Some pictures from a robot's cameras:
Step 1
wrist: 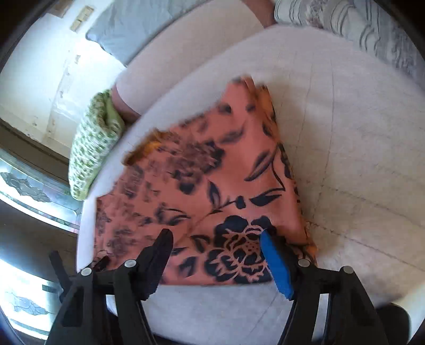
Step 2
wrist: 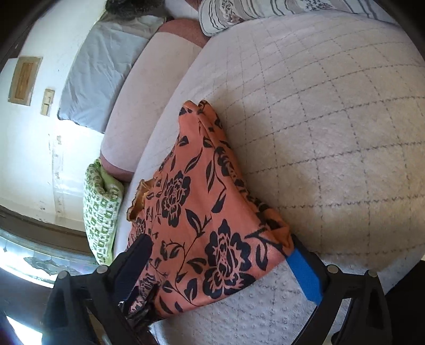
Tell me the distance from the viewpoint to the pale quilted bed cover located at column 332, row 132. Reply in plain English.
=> Around 8.4 cm.
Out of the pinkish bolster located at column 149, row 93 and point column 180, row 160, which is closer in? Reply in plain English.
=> Looks like point column 180, row 160.
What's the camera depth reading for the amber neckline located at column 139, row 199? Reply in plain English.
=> Roughly 35.1 cm from the viewpoint.
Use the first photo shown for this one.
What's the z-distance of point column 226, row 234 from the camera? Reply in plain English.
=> The camera is 13.3 cm from point column 226, row 234.
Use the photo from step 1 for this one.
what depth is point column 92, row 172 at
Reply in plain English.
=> It's roughly 59.0 cm from the lens.
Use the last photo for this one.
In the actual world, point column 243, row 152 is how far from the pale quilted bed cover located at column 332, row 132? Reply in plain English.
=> approx 8.3 cm
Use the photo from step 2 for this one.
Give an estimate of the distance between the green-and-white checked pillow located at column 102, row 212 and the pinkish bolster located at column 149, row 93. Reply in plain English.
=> Roughly 54.0 cm.
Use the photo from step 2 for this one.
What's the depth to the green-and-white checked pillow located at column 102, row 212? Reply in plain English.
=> It's 60.0 cm away.
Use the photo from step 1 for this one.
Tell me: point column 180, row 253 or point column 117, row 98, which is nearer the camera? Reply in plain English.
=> Should be point column 180, row 253.
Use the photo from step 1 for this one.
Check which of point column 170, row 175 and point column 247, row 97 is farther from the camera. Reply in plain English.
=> My answer is point column 170, row 175.
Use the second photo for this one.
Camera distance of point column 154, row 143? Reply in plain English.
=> It's about 46.7 cm away.
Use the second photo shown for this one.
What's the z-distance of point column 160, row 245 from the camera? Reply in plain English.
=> Its depth is about 20.1 cm.
